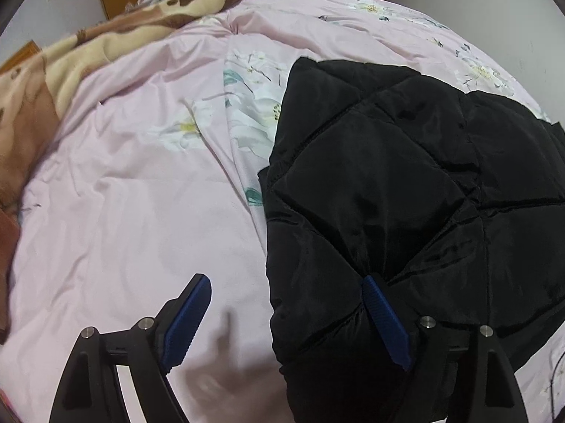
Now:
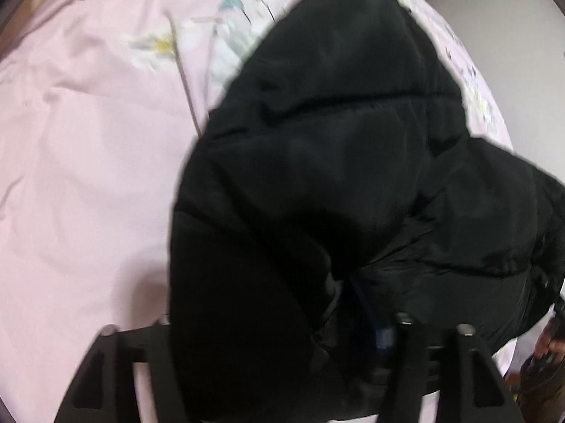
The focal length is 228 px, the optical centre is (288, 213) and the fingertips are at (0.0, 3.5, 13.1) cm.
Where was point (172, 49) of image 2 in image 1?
[195, 128]
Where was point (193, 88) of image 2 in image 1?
[221, 156]
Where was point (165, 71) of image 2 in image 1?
[194, 148]
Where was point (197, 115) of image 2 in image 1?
[231, 176]
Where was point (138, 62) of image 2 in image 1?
[170, 146]
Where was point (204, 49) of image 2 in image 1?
[222, 121]
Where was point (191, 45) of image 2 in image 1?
[208, 121]
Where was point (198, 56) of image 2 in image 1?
[218, 128]
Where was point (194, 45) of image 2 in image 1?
[211, 120]
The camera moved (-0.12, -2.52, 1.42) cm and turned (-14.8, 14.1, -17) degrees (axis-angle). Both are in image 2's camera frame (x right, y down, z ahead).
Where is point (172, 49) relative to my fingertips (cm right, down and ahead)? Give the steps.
Match in image 1: (195, 128)
Lens distortion: too large to triangulate
Depth by eye: about 14.5 cm
Right of the camera: about -10.5 cm
Down from the camera: about -14.9 cm
Offset = (right, down, depth) - fingertips = (-10.5, -14.9, 14.5) - (0.0, 3.5, 13.1) = (-10.5, -18.4, 1.4) cm
Between the fingers? no
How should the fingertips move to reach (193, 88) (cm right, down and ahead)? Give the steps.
Match in image 1: (221, 156)
Lens distortion: too large to triangulate
Depth by eye: about 15.4 cm
Right of the camera: about -7.8 cm
Down from the camera: about -10.2 cm
Offset = (right, down, depth) - fingertips = (-7.8, -10.2, 15.4) - (0.0, 3.5, 13.1) = (-7.8, -13.7, 2.3) cm
Between the fingers? no
